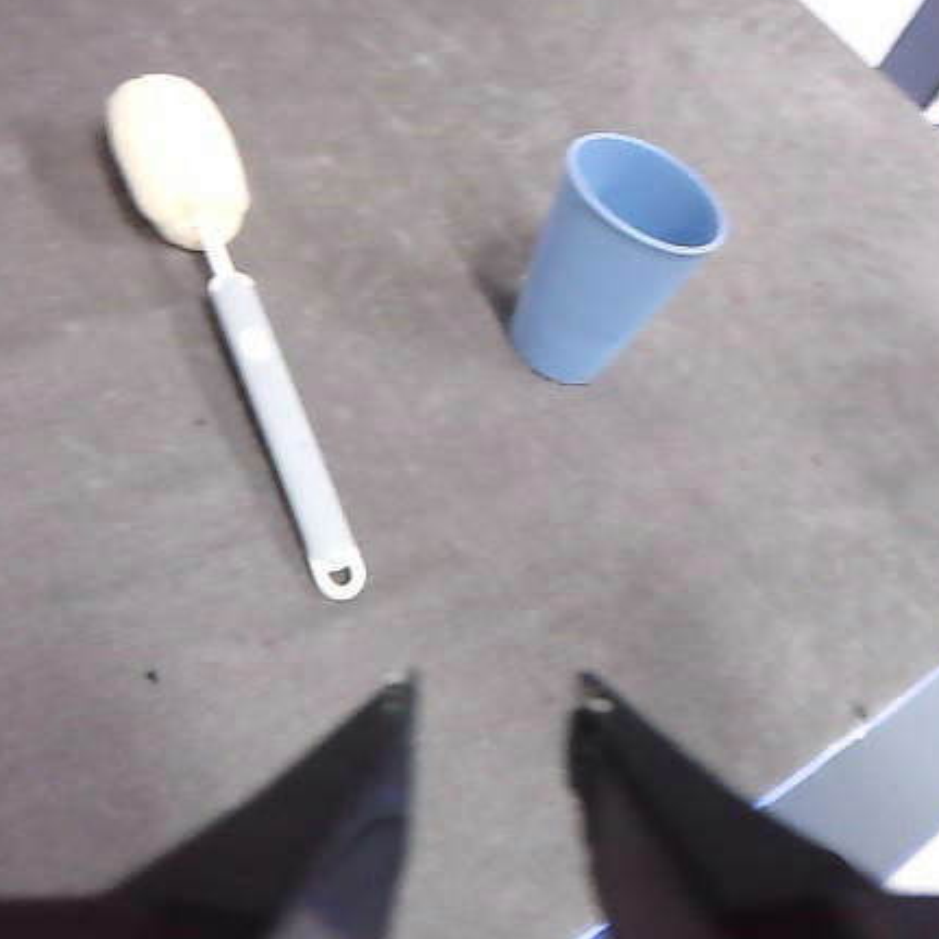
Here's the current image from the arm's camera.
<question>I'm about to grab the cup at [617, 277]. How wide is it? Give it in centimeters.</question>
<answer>6.9 centimeters</answer>
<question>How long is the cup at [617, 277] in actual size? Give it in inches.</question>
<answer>4.9 inches</answer>
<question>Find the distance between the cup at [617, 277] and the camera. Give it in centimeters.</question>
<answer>46.7 centimeters</answer>
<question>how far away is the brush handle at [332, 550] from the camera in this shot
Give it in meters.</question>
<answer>0.397 meters</answer>
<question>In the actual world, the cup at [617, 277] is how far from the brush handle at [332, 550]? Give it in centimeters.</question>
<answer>18.9 centimeters</answer>
